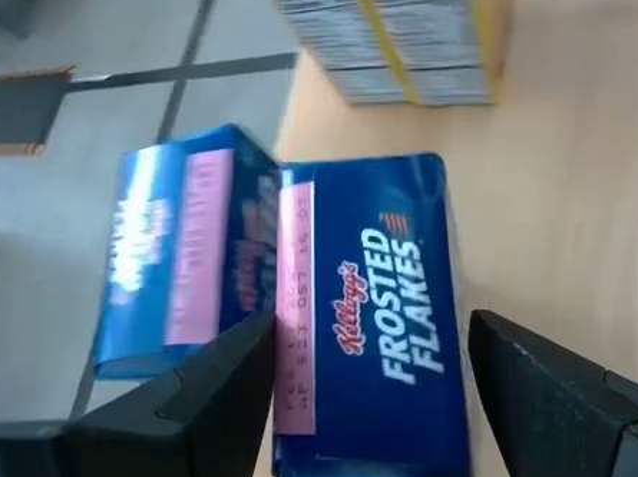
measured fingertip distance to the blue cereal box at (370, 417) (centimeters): 2.3
